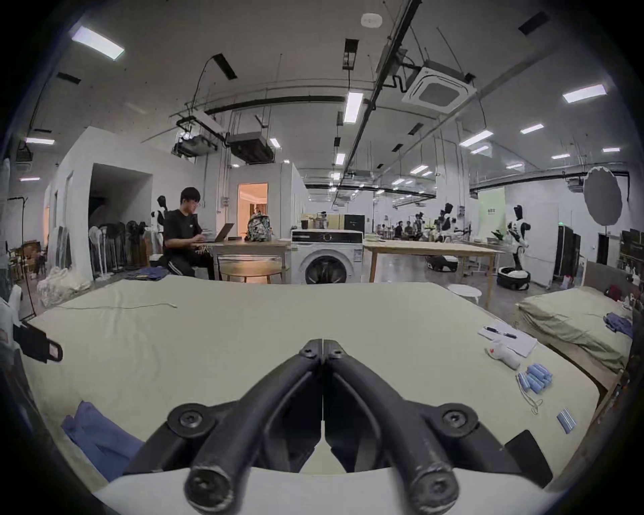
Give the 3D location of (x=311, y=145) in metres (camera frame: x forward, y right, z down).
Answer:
(7.753, -0.495, -5.147)

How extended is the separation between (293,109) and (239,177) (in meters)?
3.14

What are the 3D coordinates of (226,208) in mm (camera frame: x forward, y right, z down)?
(6106, -3388, -1750)

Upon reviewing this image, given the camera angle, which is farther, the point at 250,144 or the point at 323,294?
the point at 250,144

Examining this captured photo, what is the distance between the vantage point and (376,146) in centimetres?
765.6

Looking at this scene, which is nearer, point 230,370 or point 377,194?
point 230,370

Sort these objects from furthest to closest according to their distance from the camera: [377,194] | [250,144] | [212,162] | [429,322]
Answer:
[377,194], [212,162], [250,144], [429,322]

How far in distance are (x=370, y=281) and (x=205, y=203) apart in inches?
240.11

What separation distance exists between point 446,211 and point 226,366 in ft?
15.42

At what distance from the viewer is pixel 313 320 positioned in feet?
2.11

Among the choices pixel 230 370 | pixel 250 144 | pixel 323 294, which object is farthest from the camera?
pixel 250 144

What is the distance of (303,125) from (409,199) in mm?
5418

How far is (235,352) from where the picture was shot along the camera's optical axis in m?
0.43

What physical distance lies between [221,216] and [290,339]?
6489 mm

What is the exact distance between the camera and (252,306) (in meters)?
0.73

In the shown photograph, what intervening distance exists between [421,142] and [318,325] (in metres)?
7.73

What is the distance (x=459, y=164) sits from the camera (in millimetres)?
5049

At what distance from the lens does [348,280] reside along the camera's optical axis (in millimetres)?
1612

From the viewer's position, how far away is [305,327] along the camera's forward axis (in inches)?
23.32

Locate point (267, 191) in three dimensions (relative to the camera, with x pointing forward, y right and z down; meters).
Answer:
(6.232, -1.884, -2.288)

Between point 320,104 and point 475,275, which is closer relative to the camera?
point 475,275

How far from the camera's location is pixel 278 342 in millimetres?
505

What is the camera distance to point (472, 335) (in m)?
0.47
